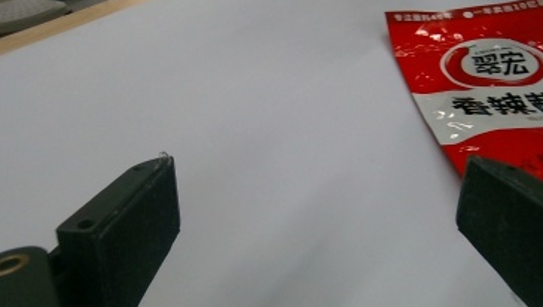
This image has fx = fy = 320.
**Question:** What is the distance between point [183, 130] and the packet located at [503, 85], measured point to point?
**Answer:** 0.247 m

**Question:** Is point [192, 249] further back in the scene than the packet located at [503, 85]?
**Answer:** no

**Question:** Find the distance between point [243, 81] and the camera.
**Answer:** 0.276 m

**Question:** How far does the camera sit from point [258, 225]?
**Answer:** 0.188 m

